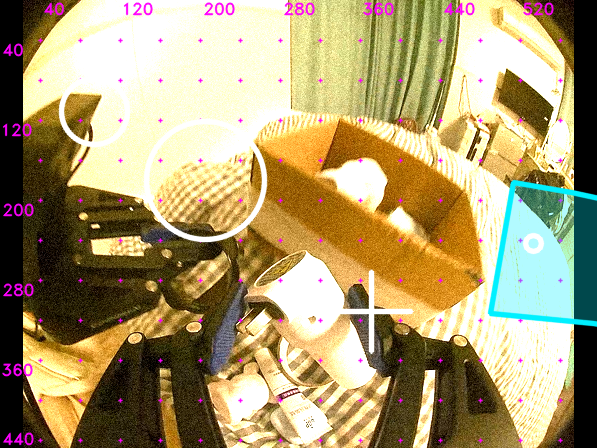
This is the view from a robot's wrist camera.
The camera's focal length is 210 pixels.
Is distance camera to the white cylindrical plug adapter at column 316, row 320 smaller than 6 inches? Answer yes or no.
yes

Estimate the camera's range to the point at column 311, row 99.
about 49.4 inches

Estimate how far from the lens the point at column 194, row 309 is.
about 5.2 inches

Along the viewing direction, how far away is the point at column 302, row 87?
about 43.4 inches

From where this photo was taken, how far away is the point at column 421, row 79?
about 73.6 inches

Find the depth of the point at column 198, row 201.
about 15.0 inches

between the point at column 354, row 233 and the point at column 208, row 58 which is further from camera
the point at column 208, row 58

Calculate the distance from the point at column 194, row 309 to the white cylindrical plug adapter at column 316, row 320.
about 3.6 inches

